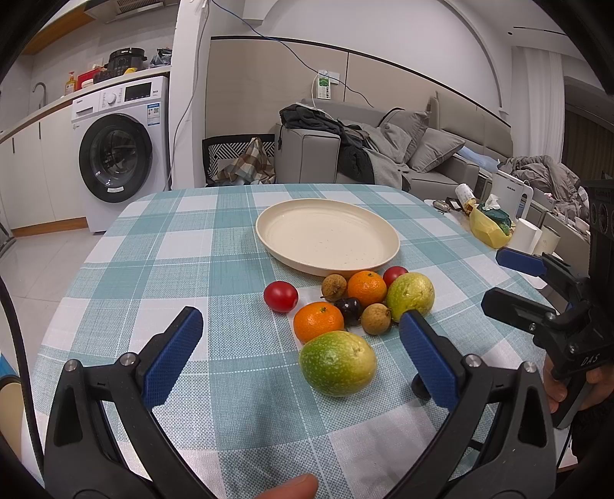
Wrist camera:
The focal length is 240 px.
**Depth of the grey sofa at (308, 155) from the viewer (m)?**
1.003 metres.

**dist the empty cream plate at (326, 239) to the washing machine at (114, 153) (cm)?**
142.4 centimetres.

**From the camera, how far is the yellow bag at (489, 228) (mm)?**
538 millimetres.

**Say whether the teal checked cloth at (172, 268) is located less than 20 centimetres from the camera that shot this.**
No.

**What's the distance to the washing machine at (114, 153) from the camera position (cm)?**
100.9 centimetres.

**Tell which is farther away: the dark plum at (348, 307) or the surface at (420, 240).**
The surface at (420, 240).

